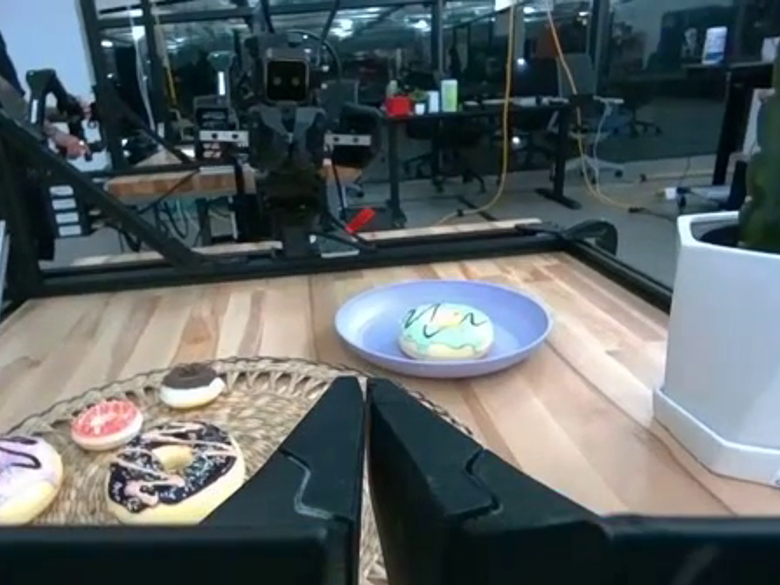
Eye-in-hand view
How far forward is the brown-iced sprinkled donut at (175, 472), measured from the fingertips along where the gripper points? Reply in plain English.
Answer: In the pointing direction, the distance still to close between the jaws and the brown-iced sprinkled donut at (175, 472) is 17.8 centimeters.
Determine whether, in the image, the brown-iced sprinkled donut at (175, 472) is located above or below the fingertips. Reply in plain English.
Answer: The brown-iced sprinkled donut at (175, 472) appears below the fingertips in the image.
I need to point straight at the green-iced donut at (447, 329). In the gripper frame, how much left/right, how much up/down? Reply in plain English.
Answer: The alignment correction needed for the green-iced donut at (447, 329) in the gripper frame is 10.0 centimeters right and 13.1 centimeters down.
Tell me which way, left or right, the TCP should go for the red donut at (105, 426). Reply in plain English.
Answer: With respect to the fingers, the red donut at (105, 426) is located on the left.
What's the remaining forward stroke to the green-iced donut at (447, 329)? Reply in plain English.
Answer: To be level with the green-iced donut at (447, 329), the gripper must still advance 35.7 centimeters.
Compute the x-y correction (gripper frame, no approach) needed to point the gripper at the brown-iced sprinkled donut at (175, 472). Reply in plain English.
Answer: The alignment correction needed for the brown-iced sprinkled donut at (175, 472) in the gripper's own frame is 9.3 centimeters left and 14.7 centimeters down.
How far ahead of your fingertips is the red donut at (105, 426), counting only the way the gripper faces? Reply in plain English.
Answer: Looking down the gripper's axis, the fingertips are behind the red donut at (105, 426) by 25.2 centimeters.
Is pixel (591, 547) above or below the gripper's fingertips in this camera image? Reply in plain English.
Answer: In the camera image, pixel (591, 547) is below the gripper's fingertips.
